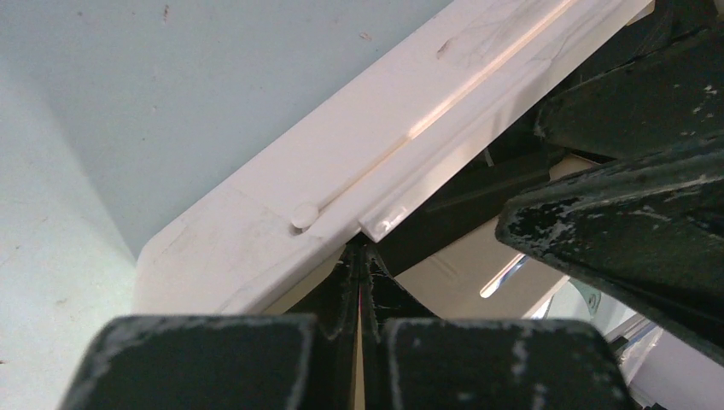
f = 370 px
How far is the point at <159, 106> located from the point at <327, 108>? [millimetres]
48 millimetres

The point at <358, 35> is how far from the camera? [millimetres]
118 millimetres

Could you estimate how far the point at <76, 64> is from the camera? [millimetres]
86 millimetres

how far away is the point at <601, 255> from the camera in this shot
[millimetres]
75 millimetres

